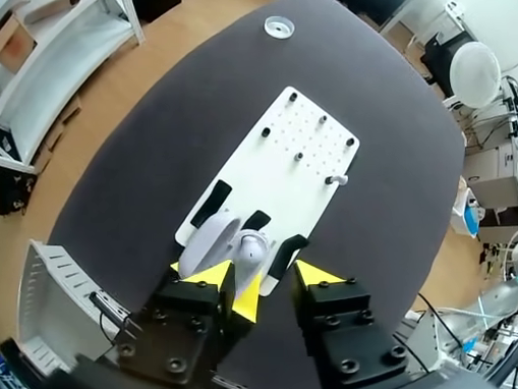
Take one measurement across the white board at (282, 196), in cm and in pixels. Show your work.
Real span ≈ 15.8 cm
Opposite edges: (228, 160), (317, 220)
Span in the image = √((317 − 228)² + (220 − 160)²) = 107 px
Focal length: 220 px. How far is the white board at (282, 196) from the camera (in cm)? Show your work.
Distance from the camera = focal length × real span ÷ span in the image = 220 × 15.8 ÷ 107 = 32.5 cm
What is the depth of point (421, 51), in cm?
172.2
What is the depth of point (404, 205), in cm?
36.5
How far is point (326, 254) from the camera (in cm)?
31.7
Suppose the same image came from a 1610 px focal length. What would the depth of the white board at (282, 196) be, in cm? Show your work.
Distance from the camera = focal length × real span ÷ span in the image = 1610 × 15.8 ÷ 107 = 237.7 cm
